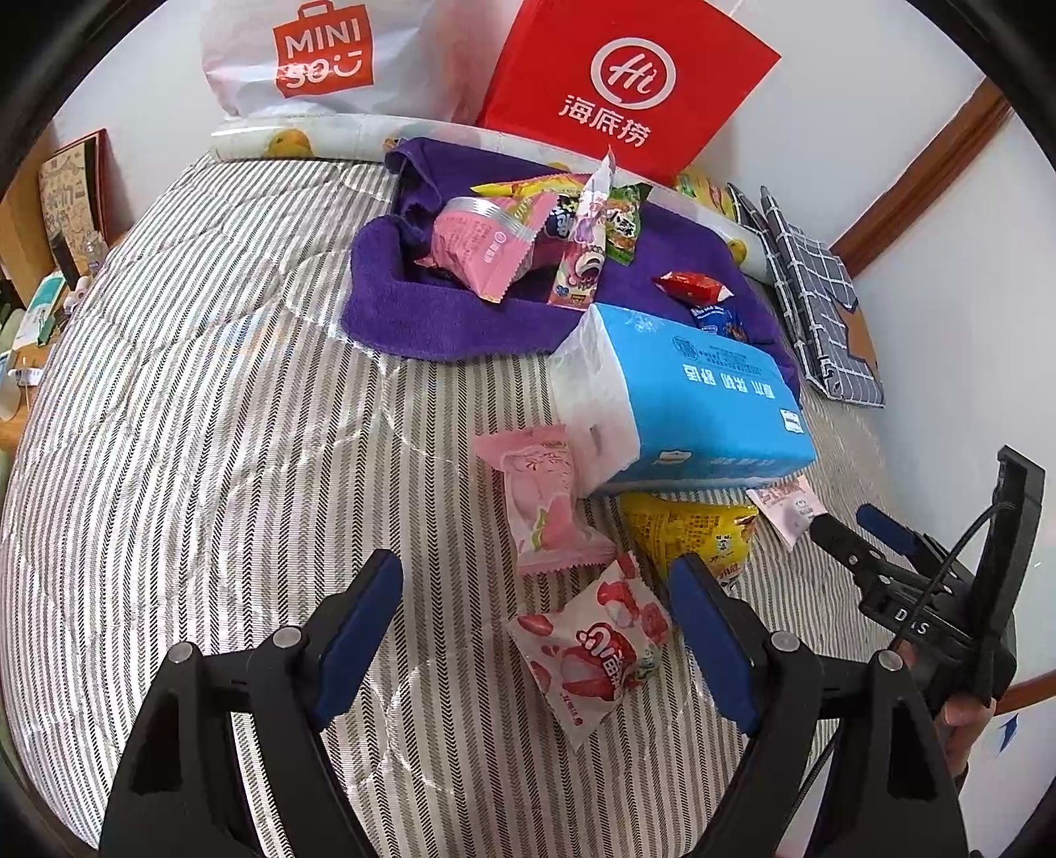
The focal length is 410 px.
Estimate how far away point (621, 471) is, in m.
0.171
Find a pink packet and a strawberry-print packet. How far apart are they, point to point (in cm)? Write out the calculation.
Pink packet: pixel (547, 501), depth: about 16.4 cm
Strawberry-print packet: pixel (594, 653), depth: about 14.3 cm
Offset in the image plane: about 6.1 cm
Depth offset = 16.4 - 14.3 = 2.1 cm
Total distance = sqrt(offset in the image plane^2 + depth offset^2) = sqrt(6.1^2 + 2.1^2) = 6.5 cm
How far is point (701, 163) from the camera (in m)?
0.444
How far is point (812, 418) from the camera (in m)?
0.353
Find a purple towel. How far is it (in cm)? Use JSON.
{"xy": [410, 309], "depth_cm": 18.0}
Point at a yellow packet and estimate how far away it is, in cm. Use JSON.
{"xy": [686, 528], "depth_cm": 17.3}
